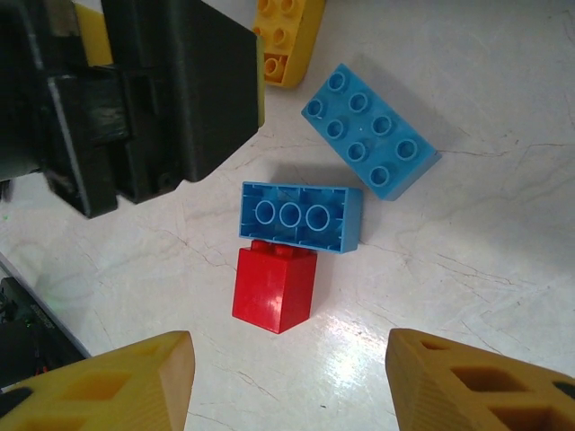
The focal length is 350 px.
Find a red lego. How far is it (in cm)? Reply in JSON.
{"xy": [276, 287], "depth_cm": 17.7}
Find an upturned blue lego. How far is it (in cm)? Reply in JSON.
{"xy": [301, 215], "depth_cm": 17.9}
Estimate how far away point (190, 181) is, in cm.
12.8
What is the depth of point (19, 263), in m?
0.413
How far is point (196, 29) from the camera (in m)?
0.107
